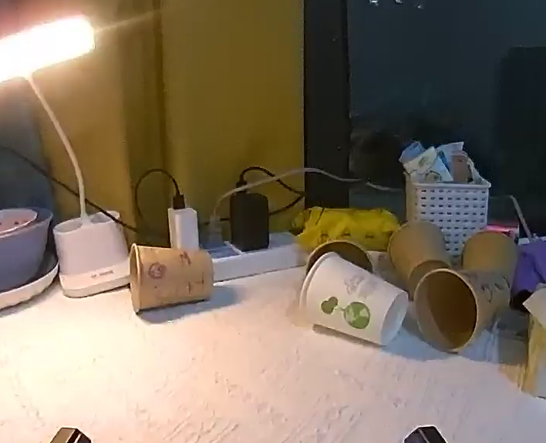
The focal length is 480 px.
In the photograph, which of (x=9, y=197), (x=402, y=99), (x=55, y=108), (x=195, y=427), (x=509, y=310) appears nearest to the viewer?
(x=195, y=427)

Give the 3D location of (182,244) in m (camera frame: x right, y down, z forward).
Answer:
(-0.109, 0.027, 0.569)

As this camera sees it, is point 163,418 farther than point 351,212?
No

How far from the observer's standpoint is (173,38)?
0.55m

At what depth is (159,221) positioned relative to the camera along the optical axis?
62.0cm

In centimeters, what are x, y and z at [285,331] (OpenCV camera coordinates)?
(1.3, 10.6, 45.0)

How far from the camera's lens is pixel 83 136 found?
1.829 ft

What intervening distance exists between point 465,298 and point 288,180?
305 millimetres

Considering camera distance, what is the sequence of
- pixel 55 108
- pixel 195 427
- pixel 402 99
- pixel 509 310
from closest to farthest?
pixel 195 427, pixel 509 310, pixel 55 108, pixel 402 99

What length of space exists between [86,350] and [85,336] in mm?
29

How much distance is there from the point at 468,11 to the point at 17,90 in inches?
26.98

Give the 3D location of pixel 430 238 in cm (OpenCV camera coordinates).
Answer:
(17.9, 1.5, 52.1)

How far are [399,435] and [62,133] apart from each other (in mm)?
468

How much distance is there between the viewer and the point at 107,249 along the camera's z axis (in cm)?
58.4

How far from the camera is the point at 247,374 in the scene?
1.245ft

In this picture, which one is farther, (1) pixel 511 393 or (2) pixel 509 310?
(2) pixel 509 310

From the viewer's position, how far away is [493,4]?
0.70m

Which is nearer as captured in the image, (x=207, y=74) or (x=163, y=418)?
(x=163, y=418)

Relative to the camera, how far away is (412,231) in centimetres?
53.7

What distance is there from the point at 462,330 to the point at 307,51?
41.9 cm

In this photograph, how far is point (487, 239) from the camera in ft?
1.62

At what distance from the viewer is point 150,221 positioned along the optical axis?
0.62 meters

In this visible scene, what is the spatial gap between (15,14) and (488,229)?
649 millimetres
